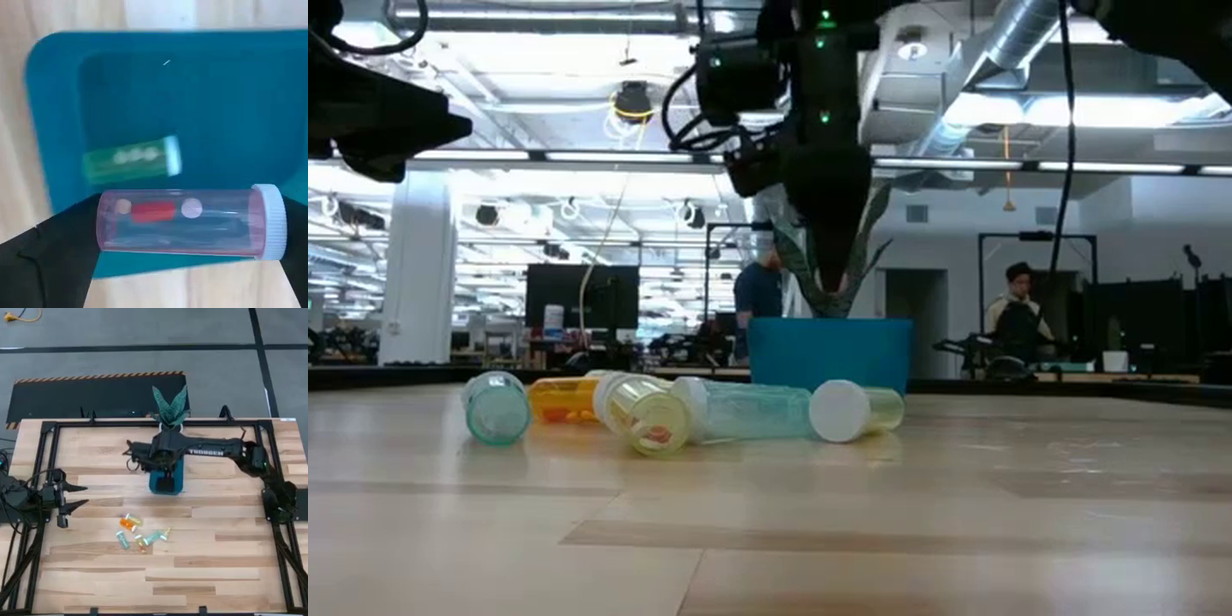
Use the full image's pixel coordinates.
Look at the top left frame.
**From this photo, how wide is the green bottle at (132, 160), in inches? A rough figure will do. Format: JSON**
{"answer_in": 1}

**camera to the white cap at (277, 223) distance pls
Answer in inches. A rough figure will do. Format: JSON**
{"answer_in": 4}

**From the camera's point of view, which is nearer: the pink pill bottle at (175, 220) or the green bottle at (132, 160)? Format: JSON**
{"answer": "pink pill bottle"}

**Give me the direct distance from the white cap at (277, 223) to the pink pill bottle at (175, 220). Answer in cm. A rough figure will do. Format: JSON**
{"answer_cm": 3}

